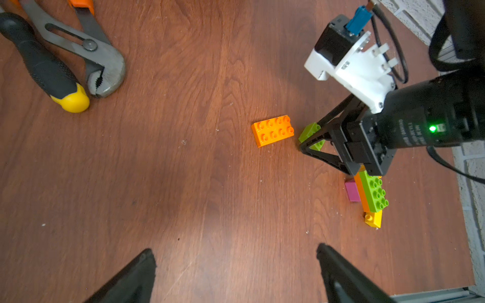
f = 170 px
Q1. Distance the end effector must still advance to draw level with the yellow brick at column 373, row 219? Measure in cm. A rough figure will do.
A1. about 16 centimetres

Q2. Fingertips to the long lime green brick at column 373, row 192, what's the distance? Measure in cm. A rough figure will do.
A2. about 30 centimetres

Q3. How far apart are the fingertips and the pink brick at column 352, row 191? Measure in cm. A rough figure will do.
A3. about 28 centimetres

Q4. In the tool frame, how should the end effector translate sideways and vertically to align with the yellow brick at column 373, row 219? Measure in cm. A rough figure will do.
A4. right by 24 centimetres / down by 14 centimetres

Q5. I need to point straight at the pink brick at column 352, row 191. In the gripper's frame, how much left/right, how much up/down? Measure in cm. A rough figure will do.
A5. right by 20 centimetres / down by 10 centimetres

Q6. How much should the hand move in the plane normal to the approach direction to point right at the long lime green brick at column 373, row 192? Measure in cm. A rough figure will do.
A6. right by 23 centimetres / down by 9 centimetres

